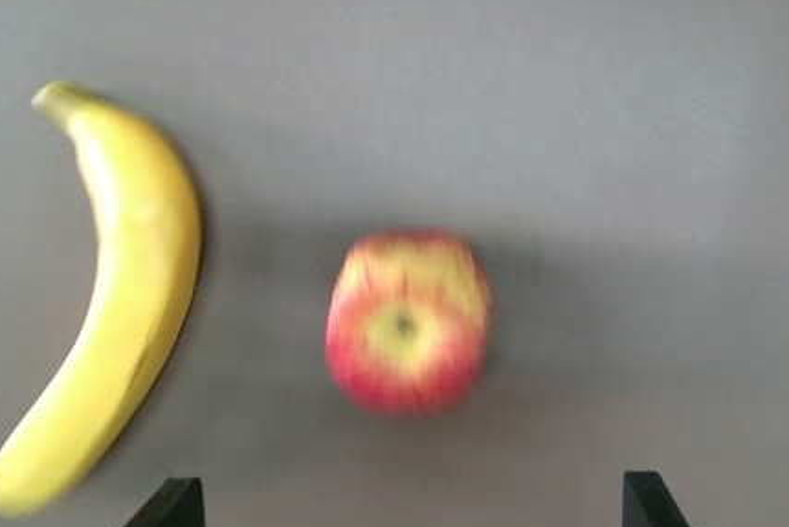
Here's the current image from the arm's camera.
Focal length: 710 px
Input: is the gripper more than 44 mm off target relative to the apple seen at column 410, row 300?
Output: No.
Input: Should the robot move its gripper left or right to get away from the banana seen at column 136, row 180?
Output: Right.
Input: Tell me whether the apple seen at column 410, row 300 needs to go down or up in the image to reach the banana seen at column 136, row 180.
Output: Up.
